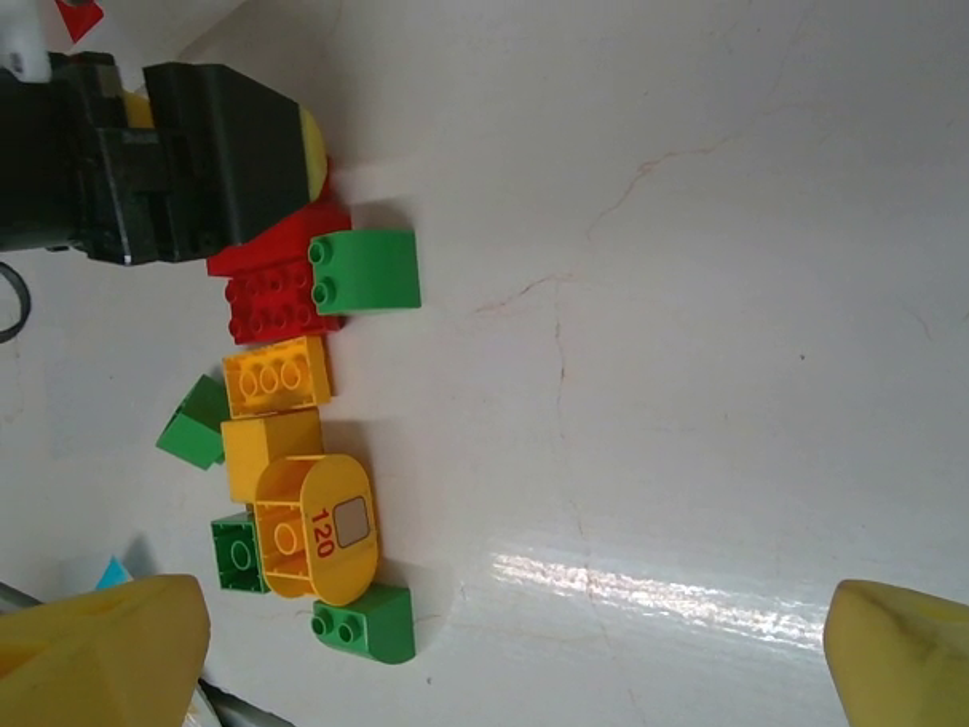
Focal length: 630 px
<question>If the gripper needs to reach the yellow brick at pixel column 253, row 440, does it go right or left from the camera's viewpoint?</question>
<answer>left</answer>
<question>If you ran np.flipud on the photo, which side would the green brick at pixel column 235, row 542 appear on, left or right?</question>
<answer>left</answer>
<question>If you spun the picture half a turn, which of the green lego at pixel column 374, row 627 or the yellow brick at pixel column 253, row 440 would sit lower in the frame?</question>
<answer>the yellow brick</answer>
